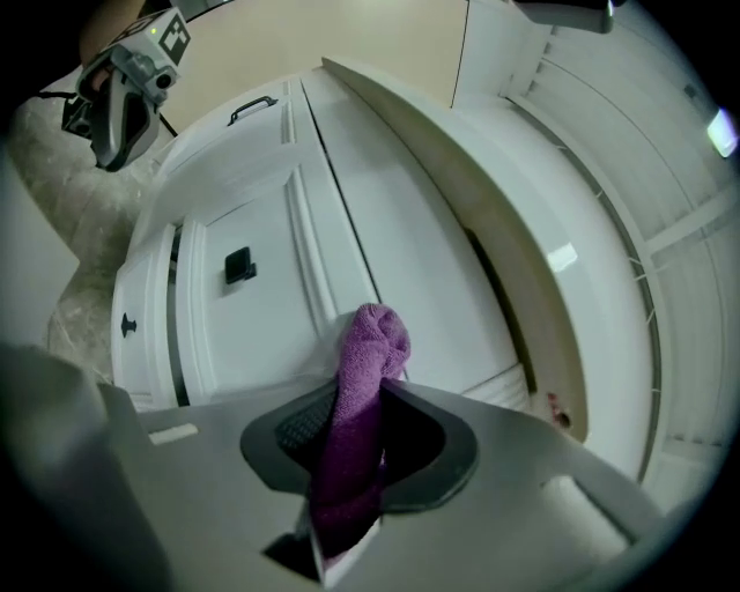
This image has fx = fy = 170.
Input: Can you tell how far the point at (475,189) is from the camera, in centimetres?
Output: 11.0 centimetres.
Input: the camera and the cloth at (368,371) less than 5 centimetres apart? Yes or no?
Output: No.
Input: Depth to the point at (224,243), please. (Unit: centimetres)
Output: 15.5 centimetres.
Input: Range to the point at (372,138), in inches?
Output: 6.9 inches.
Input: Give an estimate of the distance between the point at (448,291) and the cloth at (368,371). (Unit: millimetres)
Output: 86 millimetres.
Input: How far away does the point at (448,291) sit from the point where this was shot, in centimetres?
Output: 13.2 centimetres.
